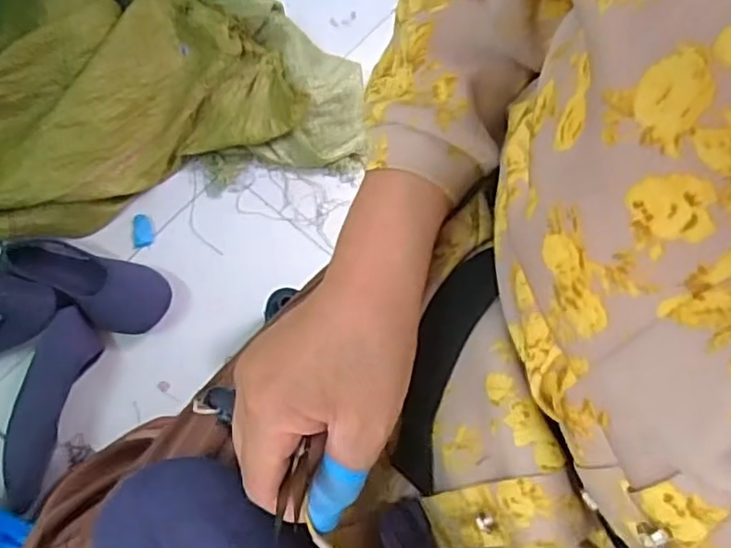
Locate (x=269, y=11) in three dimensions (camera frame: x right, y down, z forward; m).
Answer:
(-0.156, -0.425, 0.985)

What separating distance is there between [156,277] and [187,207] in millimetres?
133

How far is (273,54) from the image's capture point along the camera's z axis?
976 mm

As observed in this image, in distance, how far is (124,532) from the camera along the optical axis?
1.000 ft

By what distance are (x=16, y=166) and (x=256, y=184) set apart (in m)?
0.343

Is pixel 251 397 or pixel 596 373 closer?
pixel 596 373

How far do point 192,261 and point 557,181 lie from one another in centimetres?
74.4

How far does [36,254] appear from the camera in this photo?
2.744 ft

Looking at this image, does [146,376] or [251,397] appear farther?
[146,376]

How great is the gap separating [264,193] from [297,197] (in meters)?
0.051

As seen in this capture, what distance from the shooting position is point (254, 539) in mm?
308

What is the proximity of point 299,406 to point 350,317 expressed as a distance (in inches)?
1.76

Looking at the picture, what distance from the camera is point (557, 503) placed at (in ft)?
0.912

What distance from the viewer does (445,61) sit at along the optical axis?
1.038 feet

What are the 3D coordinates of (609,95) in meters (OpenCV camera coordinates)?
(0.071, -0.053, 0.192)

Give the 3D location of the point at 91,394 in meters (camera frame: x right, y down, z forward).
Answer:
(-0.370, 0.162, 0.821)

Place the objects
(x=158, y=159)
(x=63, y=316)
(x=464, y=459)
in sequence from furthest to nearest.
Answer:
(x=158, y=159)
(x=63, y=316)
(x=464, y=459)

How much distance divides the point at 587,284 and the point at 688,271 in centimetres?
3.2

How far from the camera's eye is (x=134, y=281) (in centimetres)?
84.8

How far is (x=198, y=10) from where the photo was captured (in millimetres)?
926

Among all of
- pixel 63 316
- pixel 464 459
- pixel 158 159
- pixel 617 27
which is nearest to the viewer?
pixel 617 27

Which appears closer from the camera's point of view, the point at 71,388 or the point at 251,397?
the point at 251,397

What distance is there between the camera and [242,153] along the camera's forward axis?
3.131 feet
